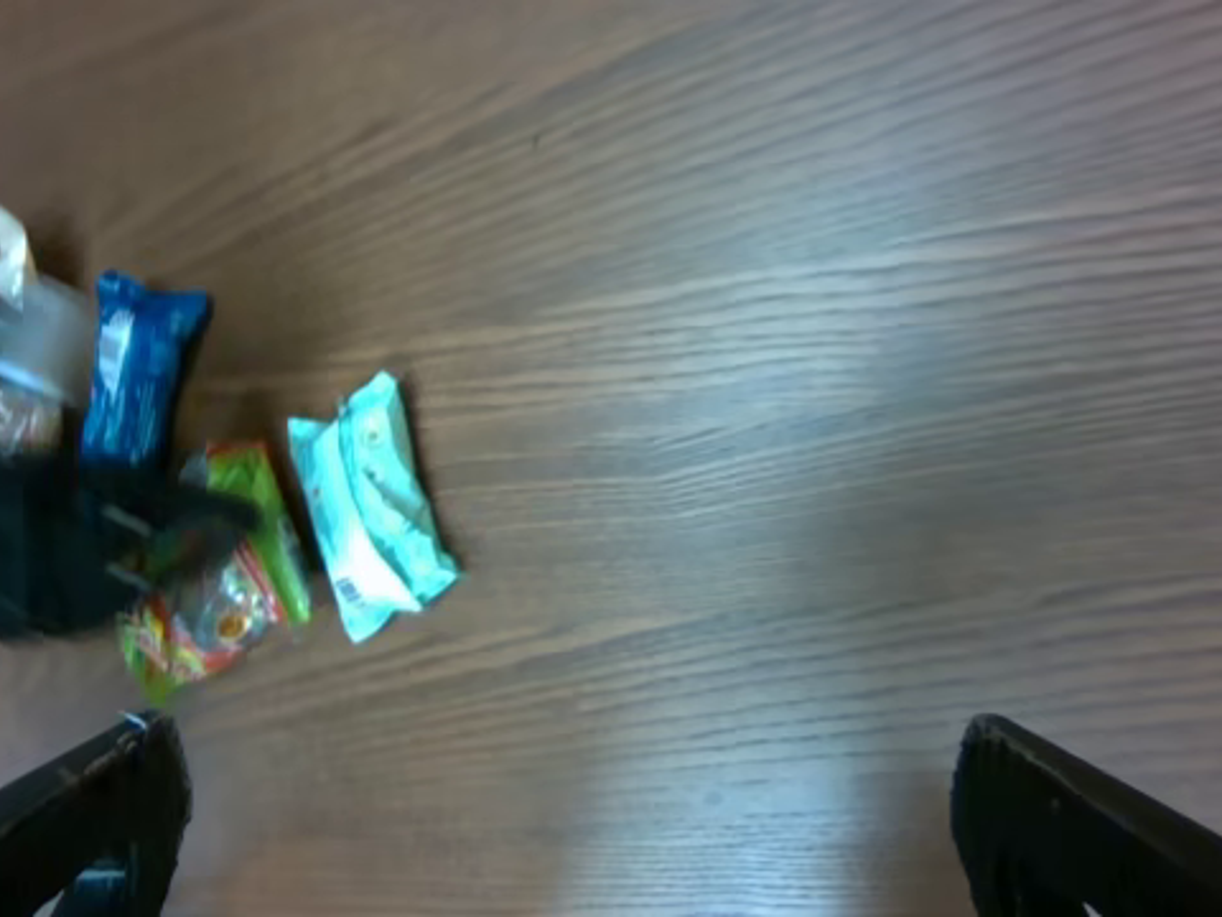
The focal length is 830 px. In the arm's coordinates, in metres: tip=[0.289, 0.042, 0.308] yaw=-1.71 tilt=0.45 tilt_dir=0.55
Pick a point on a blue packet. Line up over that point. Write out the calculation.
Blue packet: at (388, 564)
Where the gripper would land: (761, 474)
Error right in the picture ≈ -0.183 m
Error up in the picture ≈ -0.050 m
Picture right, in the arm's axes = (cos(yaw), sin(yaw)) = (cos(-1.71), sin(-1.71)) = (-0.139, -0.990)
Picture up, in the arm's axes = (-sin(yaw), cos(yaw)) = (0.990, -0.139)
Move = error right × picture right + error up × picture up = -0.183 × (-0.139, -0.990) + (-0.050) × (0.990, -0.139) = (-0.024, 0.188) m
New position = tip + move = (0.289, 0.042) + (-0.024, 0.188) = (0.265, 0.230) m
Distance to move = √((-0.024)² + 0.188²) = 0.190 m
Lined up already (within 0.02 m)? 0.190 ≥ 0.02, so no
